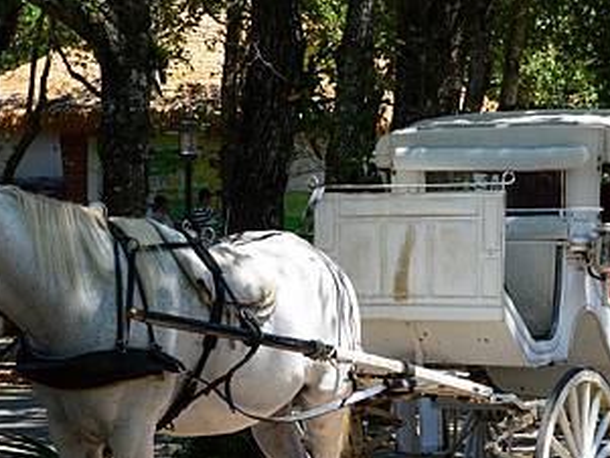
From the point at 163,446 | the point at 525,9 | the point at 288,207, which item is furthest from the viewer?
the point at 288,207

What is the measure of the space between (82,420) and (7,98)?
29.9 metres

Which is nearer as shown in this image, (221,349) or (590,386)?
(221,349)

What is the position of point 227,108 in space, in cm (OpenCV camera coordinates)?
(-105, -165, 2500)

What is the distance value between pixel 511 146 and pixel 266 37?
1752 mm

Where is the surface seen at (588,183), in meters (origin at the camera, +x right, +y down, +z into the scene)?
(1.69, -0.27, 10.76)

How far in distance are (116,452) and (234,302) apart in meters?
0.98

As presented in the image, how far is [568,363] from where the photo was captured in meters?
10.8

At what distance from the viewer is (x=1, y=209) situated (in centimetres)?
740

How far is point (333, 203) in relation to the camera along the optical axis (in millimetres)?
10055

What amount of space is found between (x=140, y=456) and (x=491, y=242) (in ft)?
8.83

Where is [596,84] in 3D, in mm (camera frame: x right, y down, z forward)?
(4080, -2029, 25253)

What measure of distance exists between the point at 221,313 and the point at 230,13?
11.3 meters

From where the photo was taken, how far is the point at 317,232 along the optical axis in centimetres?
1014

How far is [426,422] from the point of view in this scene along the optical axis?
1070 centimetres

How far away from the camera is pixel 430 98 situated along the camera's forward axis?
1640 cm

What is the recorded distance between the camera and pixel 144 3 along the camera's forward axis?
34.8 ft

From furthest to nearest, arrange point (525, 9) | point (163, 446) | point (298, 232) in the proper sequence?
point (525, 9), point (163, 446), point (298, 232)

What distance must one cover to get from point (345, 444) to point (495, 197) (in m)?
1.59

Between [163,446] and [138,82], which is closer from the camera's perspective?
[138,82]

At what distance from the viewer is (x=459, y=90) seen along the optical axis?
2102 cm

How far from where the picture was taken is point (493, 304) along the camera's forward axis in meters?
9.56

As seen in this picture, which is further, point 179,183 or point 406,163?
point 179,183
